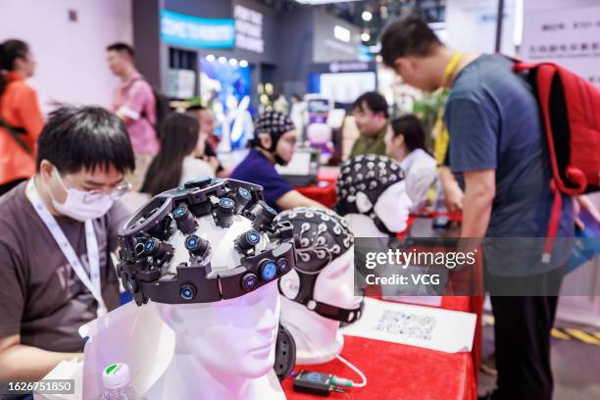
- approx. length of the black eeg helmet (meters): 0.3
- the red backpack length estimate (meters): 0.5
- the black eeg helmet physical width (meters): 0.2
